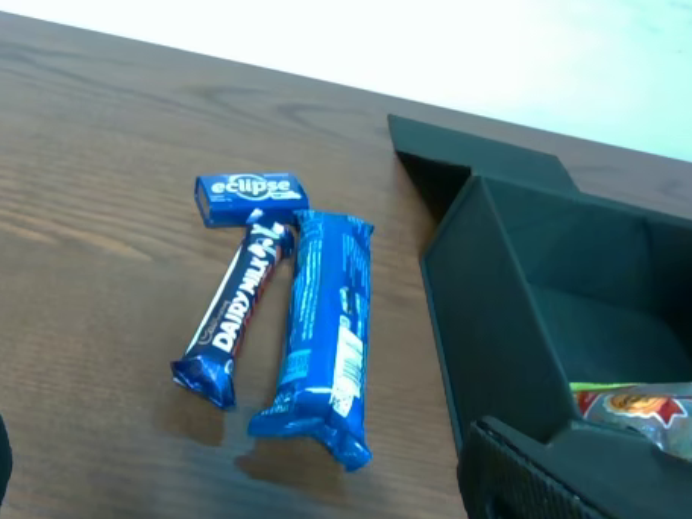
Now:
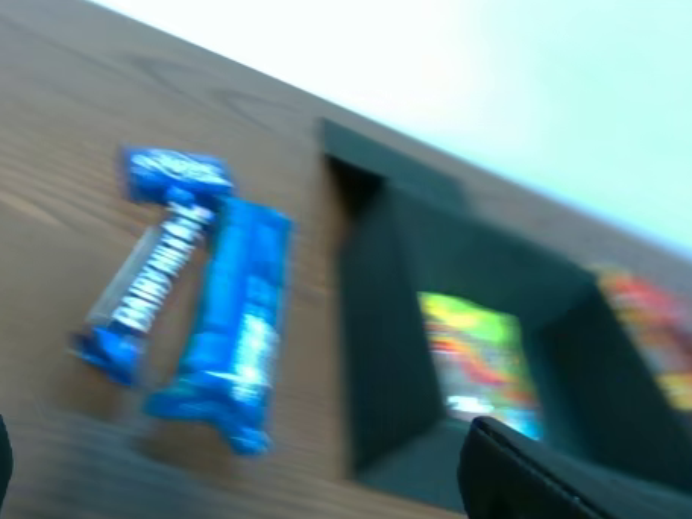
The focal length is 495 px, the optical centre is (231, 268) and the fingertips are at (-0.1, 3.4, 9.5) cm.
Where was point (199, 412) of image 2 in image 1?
[302, 429]
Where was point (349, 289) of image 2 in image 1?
[437, 288]
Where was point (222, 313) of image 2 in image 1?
[313, 328]
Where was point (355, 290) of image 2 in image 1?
[446, 288]
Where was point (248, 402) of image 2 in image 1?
[346, 415]
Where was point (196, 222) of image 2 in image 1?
[277, 240]
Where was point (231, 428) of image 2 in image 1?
[334, 443]
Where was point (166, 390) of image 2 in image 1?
[270, 411]
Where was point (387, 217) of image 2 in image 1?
[477, 209]
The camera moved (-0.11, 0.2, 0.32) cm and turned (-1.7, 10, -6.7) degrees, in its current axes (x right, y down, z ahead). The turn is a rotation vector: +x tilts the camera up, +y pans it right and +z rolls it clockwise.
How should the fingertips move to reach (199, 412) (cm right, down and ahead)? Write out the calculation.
Same point in image 1: (302, 429)
Lens distortion: small
Without the rotation = (302, 429) rotated by (1.7, -10, 6.7) degrees = (197, 414)
Disparity in x = 197 - 199 = -2 px, too small to triangulate
Estimated depth ≈ 23.1 cm
Right of the camera = (x - centre x) · depth / focal length = (199 - 231) · 23.1 / 495 = -1.5 cm
Down from the camera = (y - centre y) · depth / focal length = (412 - 268) · 23.1 / 495 = 6.7 cm
Offset = (right, down, depth) - fingertips = (-1.5, 6.7, 23.1) - (-0.1, 3.4, 9.5) = (-1.4, 3.3, 13.6) cm
Between the fingers? no
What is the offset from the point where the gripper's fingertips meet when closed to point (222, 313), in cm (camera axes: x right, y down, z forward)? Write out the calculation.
Same point in image 1: (313, 328)
Lens distortion: small
Without the rotation = (313, 328) rotated by (1.7, -10, 6.7) degrees = (219, 316)
Disparity in x = 219 - 222 = -3 px, too small to triangulate
Estimated depth ≈ 25.3 cm
Right of the camera = (x - centre x) · depth / focal length = (222 - 231) · 25.3 / 495 = -0.5 cm
Down from the camera = (y - centre y) · depth / focal length = (313 - 268) · 25.3 / 495 = 2.3 cm
Offset = (right, down, depth) - fingertips = (-0.5, 2.3, 25.3) - (-0.1, 3.4, 9.5) = (-0.4, -1.1, 15.8) cm
Between the fingers? no
